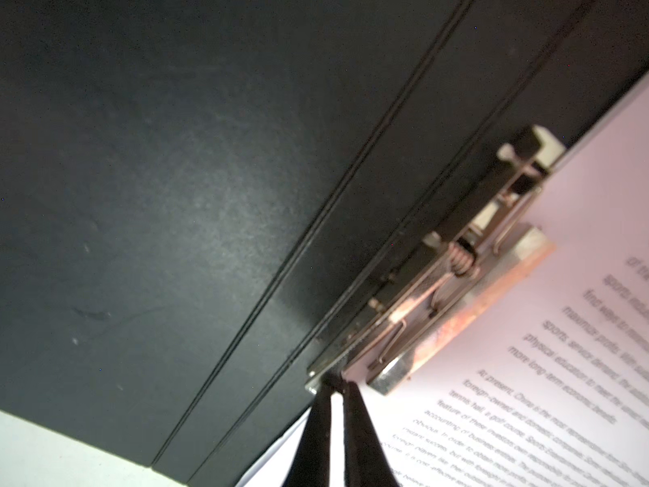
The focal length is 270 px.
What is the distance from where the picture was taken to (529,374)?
0.298 ft

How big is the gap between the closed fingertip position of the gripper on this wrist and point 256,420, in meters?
0.042

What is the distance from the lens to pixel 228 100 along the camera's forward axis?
64 mm

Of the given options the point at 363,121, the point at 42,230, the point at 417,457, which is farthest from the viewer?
the point at 417,457

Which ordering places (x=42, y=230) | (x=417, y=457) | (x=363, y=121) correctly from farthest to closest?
(x=417, y=457), (x=42, y=230), (x=363, y=121)

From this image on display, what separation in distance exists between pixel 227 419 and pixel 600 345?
5.45 inches

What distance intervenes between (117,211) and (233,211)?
0.034 meters

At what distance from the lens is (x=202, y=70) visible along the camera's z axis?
0.203 feet

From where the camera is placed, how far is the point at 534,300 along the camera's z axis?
78mm

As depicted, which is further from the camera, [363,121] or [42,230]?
[42,230]

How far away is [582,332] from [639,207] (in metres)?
0.038

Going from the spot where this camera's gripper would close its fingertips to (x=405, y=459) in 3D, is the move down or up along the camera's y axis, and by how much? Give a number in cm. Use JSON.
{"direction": "down", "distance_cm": 3.8}

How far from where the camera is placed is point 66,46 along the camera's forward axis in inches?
2.45

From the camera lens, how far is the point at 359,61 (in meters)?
0.058

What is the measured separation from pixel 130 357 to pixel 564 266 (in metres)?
0.147

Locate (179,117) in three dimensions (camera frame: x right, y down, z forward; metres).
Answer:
(-0.034, -0.028, 0.067)

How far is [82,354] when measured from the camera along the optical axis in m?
0.107

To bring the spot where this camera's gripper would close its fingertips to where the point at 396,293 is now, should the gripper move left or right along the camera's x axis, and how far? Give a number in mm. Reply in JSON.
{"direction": "right", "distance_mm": 18}

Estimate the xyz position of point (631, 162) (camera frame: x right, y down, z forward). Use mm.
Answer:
(71, -18, 60)

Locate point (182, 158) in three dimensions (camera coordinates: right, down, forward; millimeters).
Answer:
(-36, -20, 71)

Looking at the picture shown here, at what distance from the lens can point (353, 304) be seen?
3.41 inches

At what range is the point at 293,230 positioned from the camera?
7.7 cm

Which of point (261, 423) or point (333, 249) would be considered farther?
point (261, 423)

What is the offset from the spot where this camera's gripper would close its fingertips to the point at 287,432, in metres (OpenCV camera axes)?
(-0.018, 0.025, 0.022)

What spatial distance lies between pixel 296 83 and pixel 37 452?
21.4 centimetres

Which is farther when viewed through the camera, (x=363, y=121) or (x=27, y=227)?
(x=27, y=227)

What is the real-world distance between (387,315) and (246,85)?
67mm
